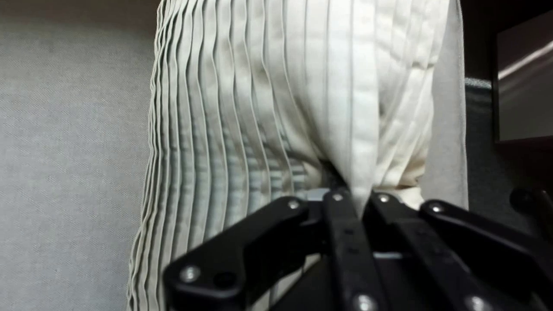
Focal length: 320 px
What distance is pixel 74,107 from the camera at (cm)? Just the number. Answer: 34.1
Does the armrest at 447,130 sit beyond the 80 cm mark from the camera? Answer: no
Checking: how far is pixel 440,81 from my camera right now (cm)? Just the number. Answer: 40.1
